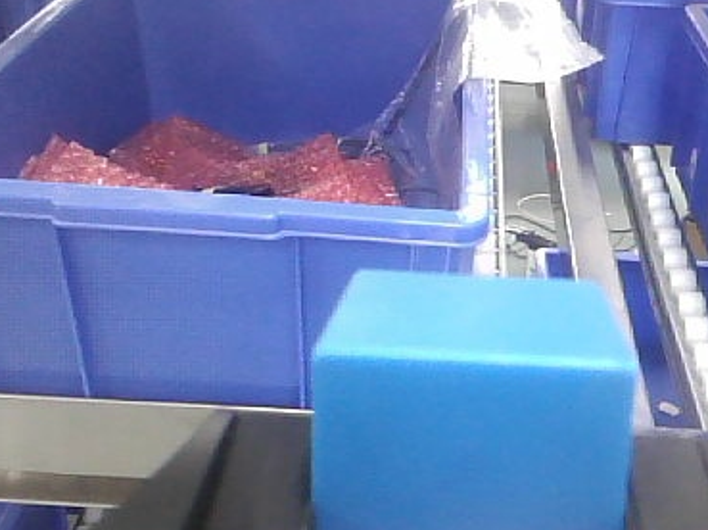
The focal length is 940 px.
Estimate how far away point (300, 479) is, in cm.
10.2
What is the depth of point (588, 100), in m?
1.04
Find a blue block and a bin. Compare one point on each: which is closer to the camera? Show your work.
Blue block: at (474, 398), depth ~ 9.6 cm
Bin: at (60, 289), depth ~ 55.2 cm
Compare the depths: 9.6 < 55.2
Answer: blue block
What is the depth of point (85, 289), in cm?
55.2
